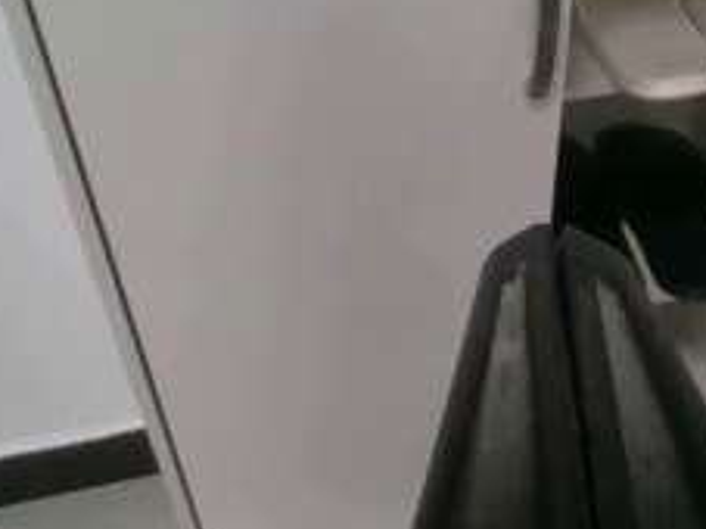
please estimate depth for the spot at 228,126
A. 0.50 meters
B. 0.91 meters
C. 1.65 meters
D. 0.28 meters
A.

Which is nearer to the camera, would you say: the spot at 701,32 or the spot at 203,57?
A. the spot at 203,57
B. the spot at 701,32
A.

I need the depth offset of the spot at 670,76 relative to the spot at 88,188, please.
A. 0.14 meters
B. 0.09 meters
B.

